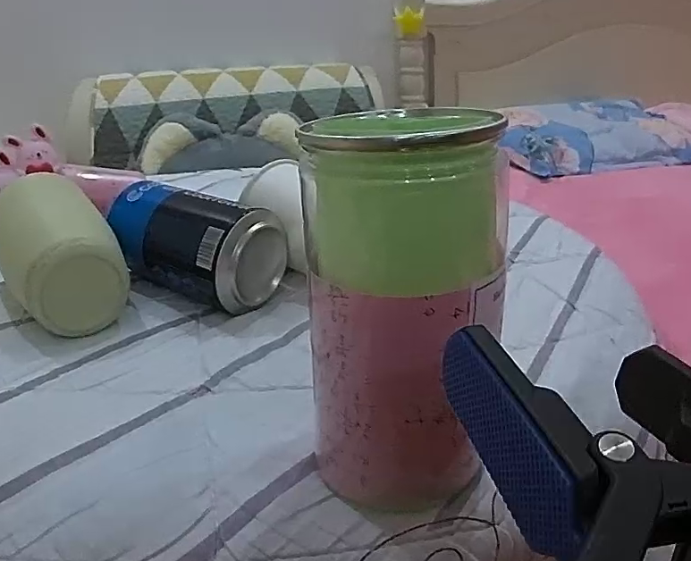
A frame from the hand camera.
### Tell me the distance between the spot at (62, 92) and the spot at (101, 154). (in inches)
11.6in

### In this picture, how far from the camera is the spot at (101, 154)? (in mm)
1114mm

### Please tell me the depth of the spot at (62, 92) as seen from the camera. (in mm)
1226mm

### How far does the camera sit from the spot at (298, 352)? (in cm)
28.5cm

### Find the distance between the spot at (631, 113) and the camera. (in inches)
55.4in

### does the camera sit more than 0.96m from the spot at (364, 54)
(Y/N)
Y

